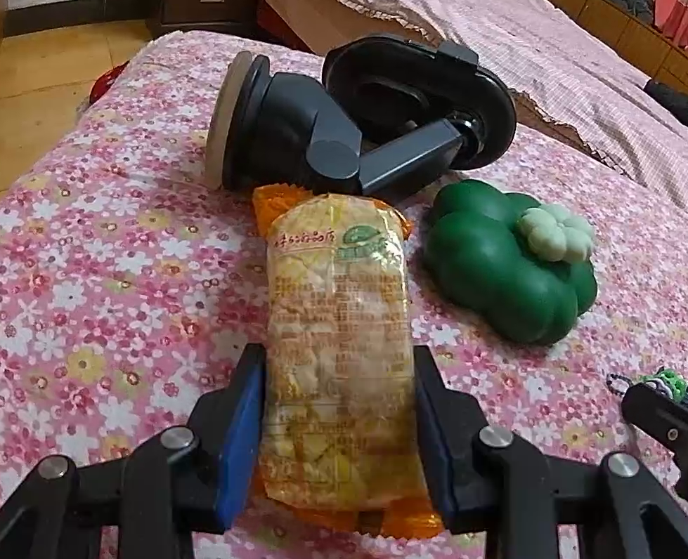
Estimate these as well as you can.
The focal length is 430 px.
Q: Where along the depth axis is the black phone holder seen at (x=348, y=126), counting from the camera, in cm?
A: Around 16 centimetres.
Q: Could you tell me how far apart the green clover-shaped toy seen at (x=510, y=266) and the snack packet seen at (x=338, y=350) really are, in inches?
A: Estimated: 4 inches.
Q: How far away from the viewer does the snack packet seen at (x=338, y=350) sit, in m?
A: I'd say 0.11 metres.
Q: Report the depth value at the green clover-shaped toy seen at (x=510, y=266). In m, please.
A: About 0.17 metres from the camera.
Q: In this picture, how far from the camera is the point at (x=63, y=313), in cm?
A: Around 12 centimetres.
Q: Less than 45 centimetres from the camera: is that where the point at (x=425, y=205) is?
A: Yes.
